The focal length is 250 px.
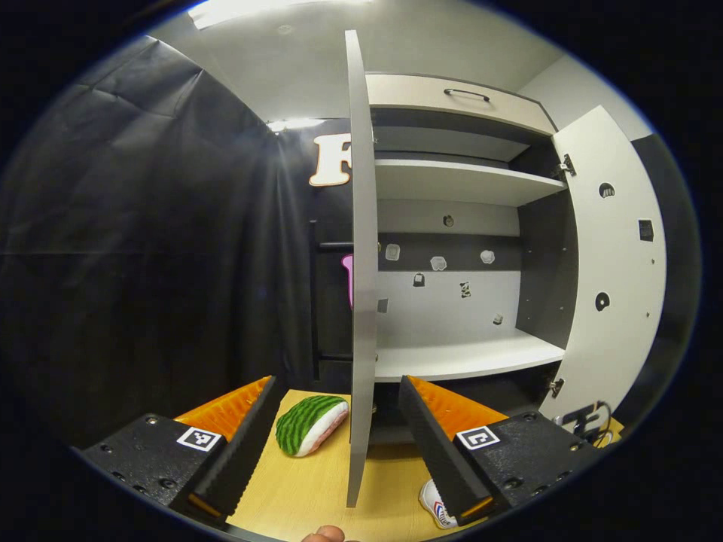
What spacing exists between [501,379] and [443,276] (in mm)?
456

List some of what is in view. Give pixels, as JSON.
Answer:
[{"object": "creased black cloth wall", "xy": [142, 248]}, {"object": "shoe", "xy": [434, 503]}, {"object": "bright ceiling light", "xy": [241, 10]}]

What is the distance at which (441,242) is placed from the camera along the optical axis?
0.644m

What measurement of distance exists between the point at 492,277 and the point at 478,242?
12.3 cm

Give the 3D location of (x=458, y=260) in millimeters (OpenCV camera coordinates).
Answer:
(274, -33, 643)

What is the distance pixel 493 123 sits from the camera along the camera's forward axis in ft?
1.300

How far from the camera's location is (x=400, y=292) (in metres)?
0.656

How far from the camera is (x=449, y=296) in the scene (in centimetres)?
64.6

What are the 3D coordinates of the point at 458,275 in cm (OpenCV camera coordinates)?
(27.4, 1.5, 64.4)

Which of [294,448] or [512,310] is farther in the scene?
[512,310]

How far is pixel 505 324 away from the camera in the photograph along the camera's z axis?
634 mm

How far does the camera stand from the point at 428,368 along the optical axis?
0.425 metres

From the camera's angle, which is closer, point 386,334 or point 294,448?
point 294,448

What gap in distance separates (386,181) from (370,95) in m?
0.238

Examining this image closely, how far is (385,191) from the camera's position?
588 mm

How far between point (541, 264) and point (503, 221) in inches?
7.33

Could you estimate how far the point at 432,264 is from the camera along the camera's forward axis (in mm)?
648
